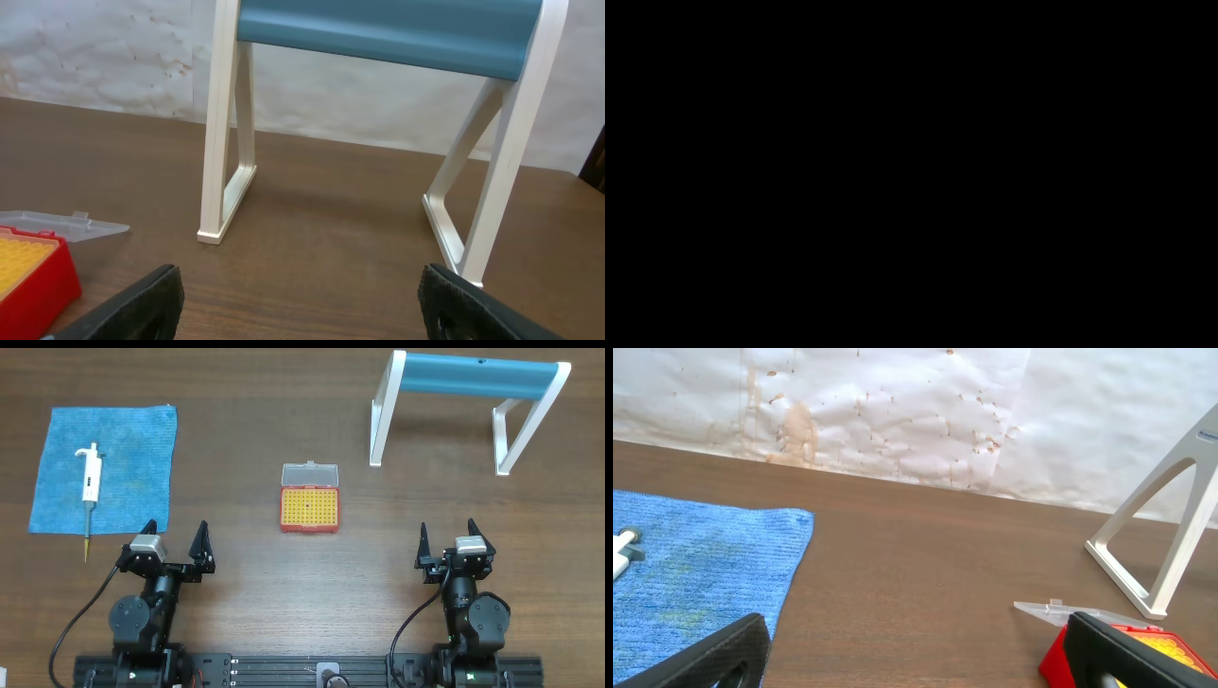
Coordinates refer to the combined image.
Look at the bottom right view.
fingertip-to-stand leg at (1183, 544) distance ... 0.43 metres
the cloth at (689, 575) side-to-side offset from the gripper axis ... 0.23 metres to the left
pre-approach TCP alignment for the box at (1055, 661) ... 0.12 metres to the right and 0.16 metres down
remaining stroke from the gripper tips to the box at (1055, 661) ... 0.12 metres
